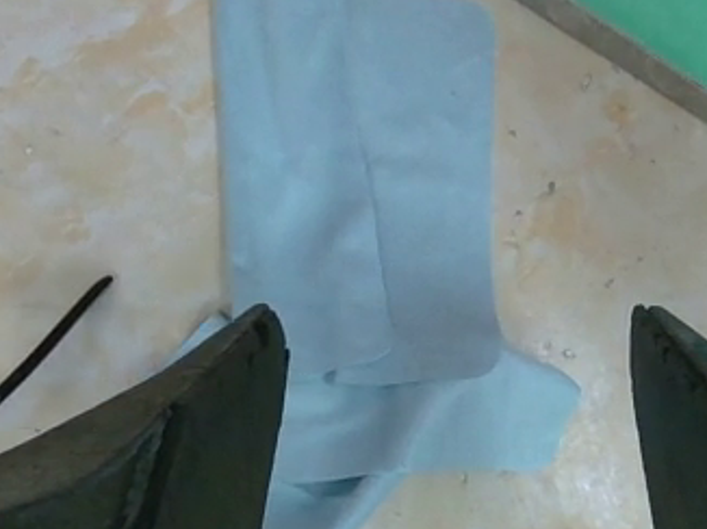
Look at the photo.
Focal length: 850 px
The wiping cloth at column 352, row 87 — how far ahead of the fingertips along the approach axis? about 131mm
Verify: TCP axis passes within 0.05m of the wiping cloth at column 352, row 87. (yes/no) no
